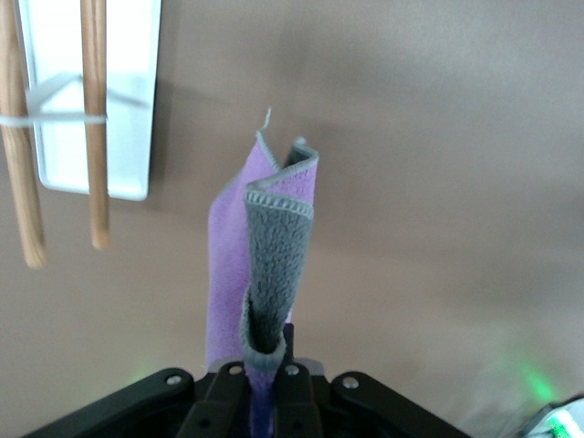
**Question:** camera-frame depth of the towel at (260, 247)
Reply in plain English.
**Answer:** From the viewpoint of this photo, the towel at (260, 247) is 11.6 centimetres away.

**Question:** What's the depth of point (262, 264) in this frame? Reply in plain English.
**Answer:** Relative to the camera, point (262, 264) sits at a depth of 11.7 centimetres.

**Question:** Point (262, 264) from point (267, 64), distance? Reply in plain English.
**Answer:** The actual distance between point (262, 264) and point (267, 64) is close to 28.8 centimetres.

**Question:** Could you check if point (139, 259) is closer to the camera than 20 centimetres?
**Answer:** no

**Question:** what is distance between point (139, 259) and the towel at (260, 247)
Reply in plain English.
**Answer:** The distance from point (139, 259) to the towel at (260, 247) is 38.6 centimetres.

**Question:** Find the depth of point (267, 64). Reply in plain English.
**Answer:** Measured from the camera, point (267, 64) is 34.9 centimetres away.

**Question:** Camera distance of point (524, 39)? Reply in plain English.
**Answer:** Measured from the camera, point (524, 39) is 37.7 centimetres away.

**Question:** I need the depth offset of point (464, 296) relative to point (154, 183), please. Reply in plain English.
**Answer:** The depth offset of point (464, 296) relative to point (154, 183) is 20.2 centimetres.

